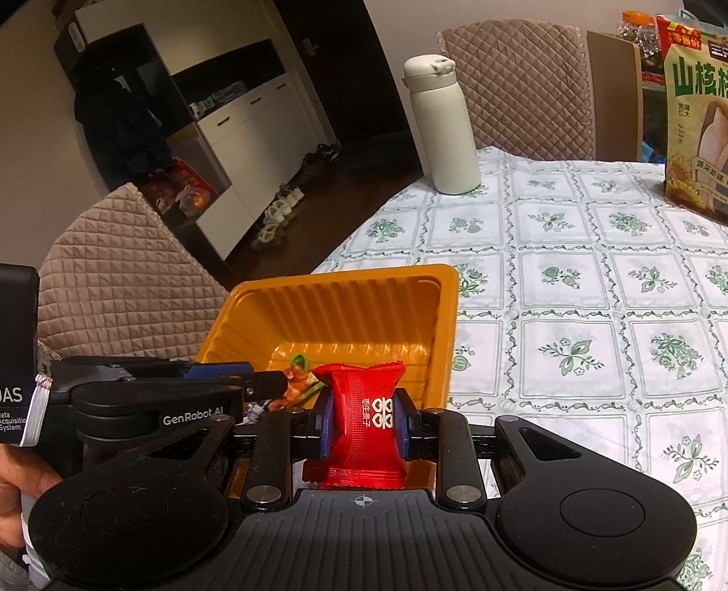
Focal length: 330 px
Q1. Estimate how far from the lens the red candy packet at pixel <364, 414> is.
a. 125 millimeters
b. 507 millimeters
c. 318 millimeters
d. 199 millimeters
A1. a

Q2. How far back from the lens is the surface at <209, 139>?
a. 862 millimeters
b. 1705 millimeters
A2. b

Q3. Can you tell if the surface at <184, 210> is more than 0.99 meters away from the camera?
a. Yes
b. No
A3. a

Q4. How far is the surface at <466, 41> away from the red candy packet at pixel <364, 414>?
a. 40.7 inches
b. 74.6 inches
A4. a

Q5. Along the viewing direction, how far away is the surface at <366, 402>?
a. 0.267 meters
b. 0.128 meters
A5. b

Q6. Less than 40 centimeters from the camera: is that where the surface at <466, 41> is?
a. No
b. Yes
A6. a

